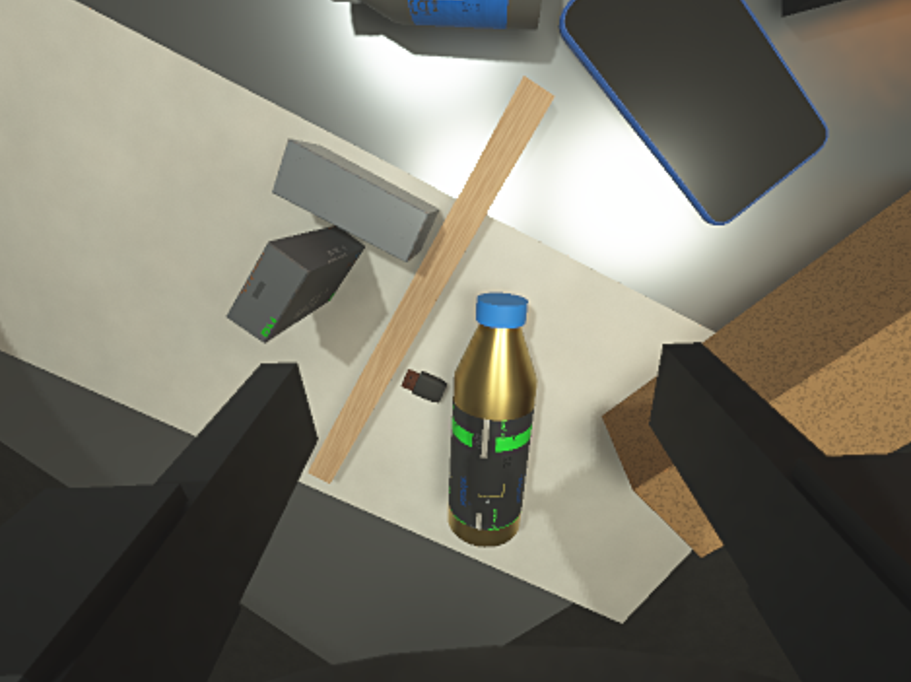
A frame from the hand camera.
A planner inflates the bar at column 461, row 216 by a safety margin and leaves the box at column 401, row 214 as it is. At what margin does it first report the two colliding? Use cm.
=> 0.5cm
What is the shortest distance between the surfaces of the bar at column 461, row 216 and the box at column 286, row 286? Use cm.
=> 3.7cm
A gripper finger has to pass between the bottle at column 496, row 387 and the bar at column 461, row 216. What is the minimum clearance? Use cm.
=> 2.2cm
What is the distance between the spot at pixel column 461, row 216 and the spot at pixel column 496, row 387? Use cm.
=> 10.1cm
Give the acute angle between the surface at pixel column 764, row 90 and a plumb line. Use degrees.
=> 90°
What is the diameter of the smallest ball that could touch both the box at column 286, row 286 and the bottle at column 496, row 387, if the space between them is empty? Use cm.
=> 7.7cm
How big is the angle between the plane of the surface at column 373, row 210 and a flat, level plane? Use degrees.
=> 0°
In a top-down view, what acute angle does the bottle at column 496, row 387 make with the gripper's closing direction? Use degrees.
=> 84°
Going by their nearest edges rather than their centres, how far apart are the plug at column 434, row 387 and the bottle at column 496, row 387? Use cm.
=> 1.2cm
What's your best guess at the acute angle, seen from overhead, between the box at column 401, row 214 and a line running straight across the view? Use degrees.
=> 26°
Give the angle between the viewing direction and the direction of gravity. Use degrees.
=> 22°
